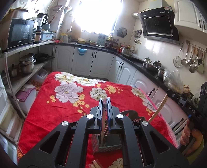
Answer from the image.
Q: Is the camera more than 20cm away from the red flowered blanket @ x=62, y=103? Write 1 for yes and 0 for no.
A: 1
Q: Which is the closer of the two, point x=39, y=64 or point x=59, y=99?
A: Point x=59, y=99, by the look of it.
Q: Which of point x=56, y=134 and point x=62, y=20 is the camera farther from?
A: The more distant is point x=62, y=20.
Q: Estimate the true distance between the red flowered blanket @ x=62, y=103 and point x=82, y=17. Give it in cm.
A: I get 217.0cm.
